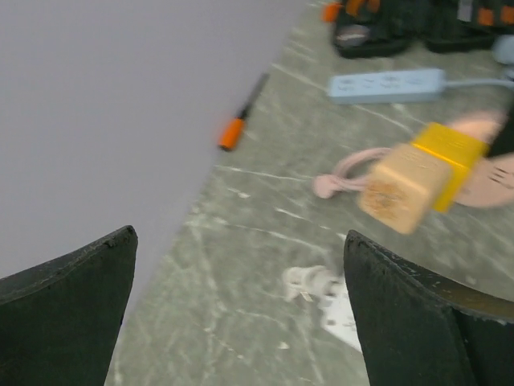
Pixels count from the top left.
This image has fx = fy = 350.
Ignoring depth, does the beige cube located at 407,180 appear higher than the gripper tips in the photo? yes
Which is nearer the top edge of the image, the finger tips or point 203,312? the finger tips
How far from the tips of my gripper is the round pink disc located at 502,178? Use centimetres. ~33.9 cm
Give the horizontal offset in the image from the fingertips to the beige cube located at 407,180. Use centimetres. 13.5 cm to the right
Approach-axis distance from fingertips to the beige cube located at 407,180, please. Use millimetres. ~115 mm
